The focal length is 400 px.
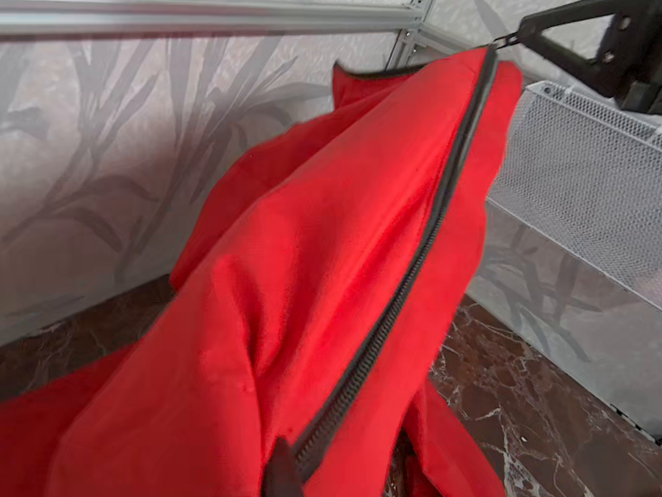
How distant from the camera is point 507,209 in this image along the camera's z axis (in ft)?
2.72

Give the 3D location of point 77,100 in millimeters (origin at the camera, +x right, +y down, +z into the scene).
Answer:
(-291, -159, 412)

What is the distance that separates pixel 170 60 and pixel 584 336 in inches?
33.52

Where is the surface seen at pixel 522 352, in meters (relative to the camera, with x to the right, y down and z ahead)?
(0.337, 0.173, 0.813)

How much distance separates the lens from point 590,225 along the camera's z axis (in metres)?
0.76

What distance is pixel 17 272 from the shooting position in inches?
18.57

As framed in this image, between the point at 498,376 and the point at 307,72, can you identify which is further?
the point at 498,376

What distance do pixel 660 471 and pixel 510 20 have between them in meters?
0.71

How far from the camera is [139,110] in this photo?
0.48 meters

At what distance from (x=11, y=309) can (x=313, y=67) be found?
594 millimetres

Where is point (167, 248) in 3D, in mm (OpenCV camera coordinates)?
(-291, -1, 673)

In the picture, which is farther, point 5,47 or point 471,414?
point 471,414

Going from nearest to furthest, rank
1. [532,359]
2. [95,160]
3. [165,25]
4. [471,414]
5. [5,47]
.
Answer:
[5,47] → [165,25] → [95,160] → [471,414] → [532,359]

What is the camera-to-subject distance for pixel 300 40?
2.085ft

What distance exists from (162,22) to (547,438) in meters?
0.76

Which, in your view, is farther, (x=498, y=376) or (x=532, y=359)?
(x=532, y=359)

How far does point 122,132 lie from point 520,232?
29.24 inches

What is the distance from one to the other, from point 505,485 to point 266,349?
623mm

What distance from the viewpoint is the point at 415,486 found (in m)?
0.54

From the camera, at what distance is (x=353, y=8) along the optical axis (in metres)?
0.63

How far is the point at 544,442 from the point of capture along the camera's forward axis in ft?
2.24

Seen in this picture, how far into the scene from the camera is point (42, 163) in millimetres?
420

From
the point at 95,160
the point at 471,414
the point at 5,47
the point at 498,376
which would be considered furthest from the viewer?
the point at 498,376
